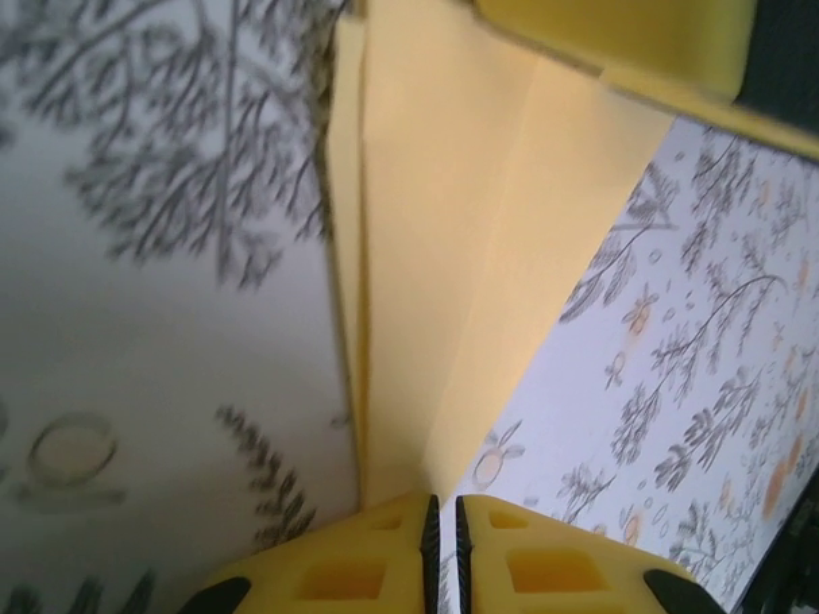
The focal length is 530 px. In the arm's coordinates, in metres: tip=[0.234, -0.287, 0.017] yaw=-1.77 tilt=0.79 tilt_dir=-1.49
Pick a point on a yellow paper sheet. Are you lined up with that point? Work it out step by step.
Yellow paper sheet: at (505, 162)
Going straight down, the gripper lands at: (429, 507)
Error right in the image: about 0.018 m
Error up in the image: about 0.061 m
Image right, in the arm's axes = (cos(yaw), sin(yaw)) = (cos(-1.77), sin(-1.77)) = (-0.198, -0.980)
Image up, in the arm's axes = (-sin(yaw), cos(yaw)) = (0.980, -0.198)
Move = error right * image right + error up * image up = 0.018 * (-0.198, -0.980) + 0.061 * (0.980, -0.198) = (0.056, -0.030) m
New position = tip + move = (0.234, -0.287) + (0.056, -0.030) = (0.290, -0.317) m
Length of the move = sqrt(0.056^2 + (-0.030)^2) = 0.064 m
Lined up (within 0.02 m)? 0.064 >= 0.02, so no
